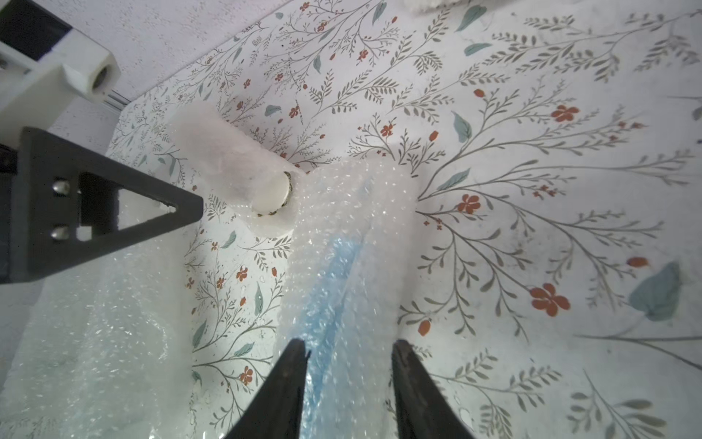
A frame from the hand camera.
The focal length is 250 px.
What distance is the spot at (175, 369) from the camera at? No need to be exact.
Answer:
9 inches
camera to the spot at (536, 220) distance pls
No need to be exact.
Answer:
7 inches
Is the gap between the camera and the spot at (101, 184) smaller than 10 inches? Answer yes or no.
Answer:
yes
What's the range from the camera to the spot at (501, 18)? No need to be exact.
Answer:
9 inches
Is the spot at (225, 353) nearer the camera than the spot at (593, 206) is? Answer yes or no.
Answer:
no
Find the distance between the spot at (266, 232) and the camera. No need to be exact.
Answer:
10 inches
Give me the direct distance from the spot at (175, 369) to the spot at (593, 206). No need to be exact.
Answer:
14 inches
